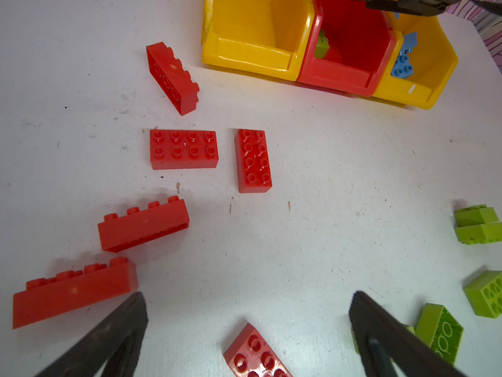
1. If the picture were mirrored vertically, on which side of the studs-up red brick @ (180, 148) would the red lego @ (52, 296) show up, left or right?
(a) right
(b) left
(b)
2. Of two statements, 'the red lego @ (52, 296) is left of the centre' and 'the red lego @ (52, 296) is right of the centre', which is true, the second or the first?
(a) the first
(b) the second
(a)
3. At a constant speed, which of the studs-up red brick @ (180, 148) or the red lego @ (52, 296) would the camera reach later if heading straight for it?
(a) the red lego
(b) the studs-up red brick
(b)
